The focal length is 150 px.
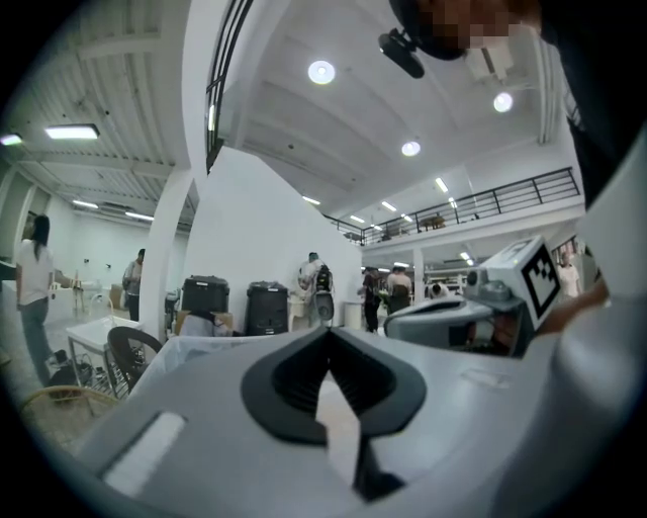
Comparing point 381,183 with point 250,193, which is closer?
point 250,193

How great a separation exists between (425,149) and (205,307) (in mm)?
7193

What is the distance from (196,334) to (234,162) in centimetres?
303.5

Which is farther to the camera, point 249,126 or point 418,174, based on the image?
point 418,174

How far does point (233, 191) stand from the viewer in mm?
2453

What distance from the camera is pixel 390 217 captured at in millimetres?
8903

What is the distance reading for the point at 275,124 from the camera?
4.08 meters

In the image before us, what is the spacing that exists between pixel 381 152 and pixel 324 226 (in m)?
3.96

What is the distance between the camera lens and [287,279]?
2.87 meters

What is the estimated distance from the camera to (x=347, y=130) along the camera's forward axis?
13.943ft

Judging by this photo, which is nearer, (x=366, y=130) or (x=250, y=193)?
(x=250, y=193)

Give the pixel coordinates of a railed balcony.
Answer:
[505, 197]

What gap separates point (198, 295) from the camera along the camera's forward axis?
1.43 meters

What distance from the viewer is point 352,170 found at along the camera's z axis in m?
6.04

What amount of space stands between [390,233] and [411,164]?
297.9 cm

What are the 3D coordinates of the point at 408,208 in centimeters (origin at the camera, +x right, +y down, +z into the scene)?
(489.4, -253.1, 804.0)

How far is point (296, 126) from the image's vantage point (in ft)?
13.78

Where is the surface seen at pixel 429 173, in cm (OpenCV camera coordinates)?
(442.6, -335.1, 529.7)
